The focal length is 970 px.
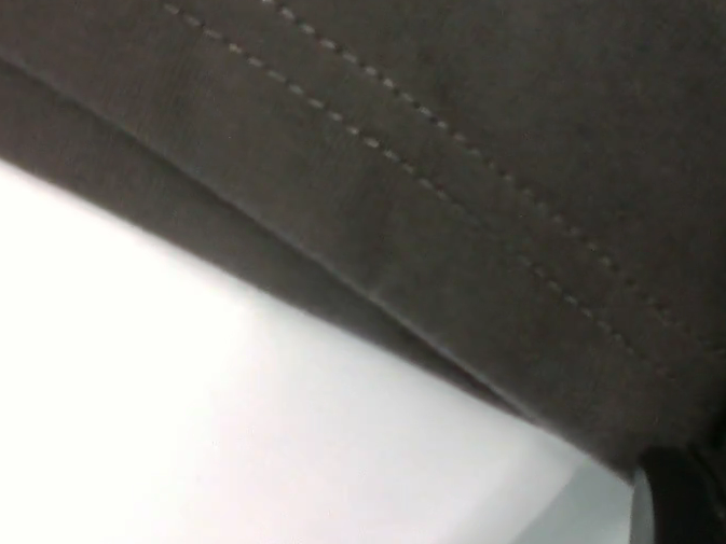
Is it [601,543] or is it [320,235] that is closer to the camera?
[320,235]

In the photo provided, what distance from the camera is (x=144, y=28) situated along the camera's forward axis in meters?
0.12

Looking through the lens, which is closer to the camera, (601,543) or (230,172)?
(230,172)

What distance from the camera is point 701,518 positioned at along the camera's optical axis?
9.5 centimetres

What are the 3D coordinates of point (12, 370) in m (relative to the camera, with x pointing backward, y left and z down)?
(-0.131, 0.045, 0.013)

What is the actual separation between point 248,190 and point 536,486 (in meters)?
0.06

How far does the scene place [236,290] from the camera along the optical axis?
12.7 cm

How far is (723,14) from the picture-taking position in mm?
114

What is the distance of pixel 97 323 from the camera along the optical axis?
129 mm

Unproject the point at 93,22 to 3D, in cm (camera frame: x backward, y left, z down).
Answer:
(-11.6, 3.1, -2.9)

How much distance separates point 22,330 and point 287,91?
47 mm

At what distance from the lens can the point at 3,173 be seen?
0.403 feet

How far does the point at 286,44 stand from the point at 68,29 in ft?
0.08

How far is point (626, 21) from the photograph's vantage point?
115mm

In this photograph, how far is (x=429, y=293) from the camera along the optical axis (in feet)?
0.39

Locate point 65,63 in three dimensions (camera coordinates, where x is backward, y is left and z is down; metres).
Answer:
(-0.117, 0.034, -0.024)

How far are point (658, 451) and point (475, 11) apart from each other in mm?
56

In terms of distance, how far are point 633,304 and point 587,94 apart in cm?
2.7

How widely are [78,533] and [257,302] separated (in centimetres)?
4.4

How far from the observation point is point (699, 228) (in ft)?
0.40
